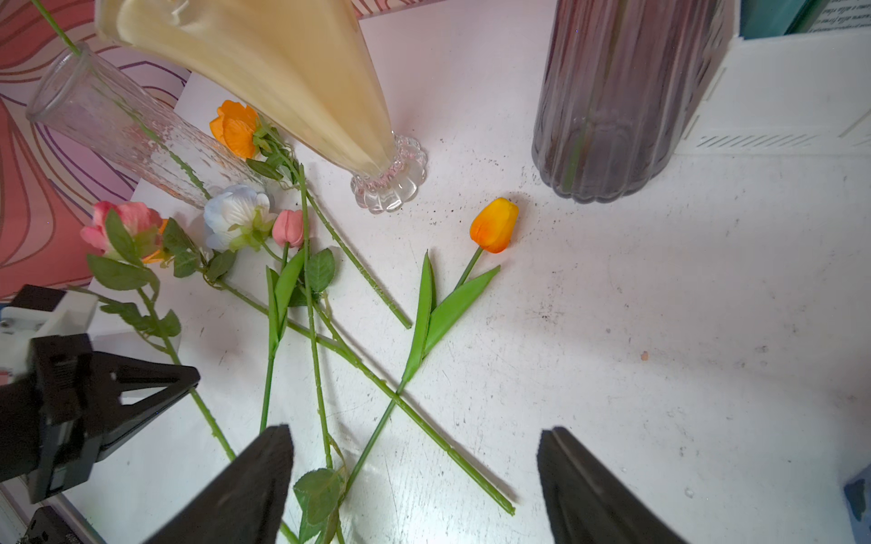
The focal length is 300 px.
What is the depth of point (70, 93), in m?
0.255
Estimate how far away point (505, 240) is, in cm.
26.3
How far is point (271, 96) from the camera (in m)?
0.199
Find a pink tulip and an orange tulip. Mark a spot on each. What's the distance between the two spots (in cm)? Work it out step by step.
Pink tulip: at (288, 223), depth ≈ 35.2 cm
Orange tulip: at (491, 229), depth ≈ 26.1 cm
Offset in the image plane ≈ 21.4 cm
Depth offset = 35.2 - 26.1 = 9.1 cm
Straight-line distance = √(offset in the image plane² + depth offset²) = √(21.4² + 9.1²) = 23.3 cm
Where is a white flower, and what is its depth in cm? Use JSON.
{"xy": [237, 216], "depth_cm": 35.2}
